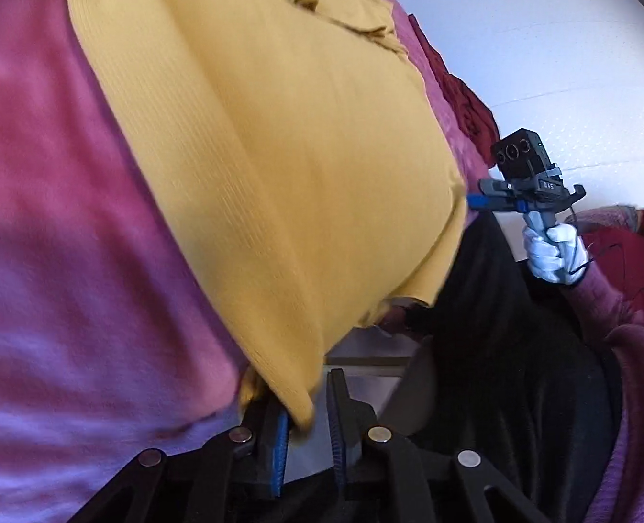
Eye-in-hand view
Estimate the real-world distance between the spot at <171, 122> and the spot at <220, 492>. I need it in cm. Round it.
approximately 10 cm
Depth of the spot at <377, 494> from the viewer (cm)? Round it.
approximately 6 cm
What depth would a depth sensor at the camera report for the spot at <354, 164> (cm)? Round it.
approximately 16 cm
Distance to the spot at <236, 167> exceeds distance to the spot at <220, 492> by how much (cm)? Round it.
approximately 4 cm
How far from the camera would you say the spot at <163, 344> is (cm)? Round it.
approximately 8 cm
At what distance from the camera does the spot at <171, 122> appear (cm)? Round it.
approximately 7 cm
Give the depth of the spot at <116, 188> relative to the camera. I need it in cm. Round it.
approximately 7 cm
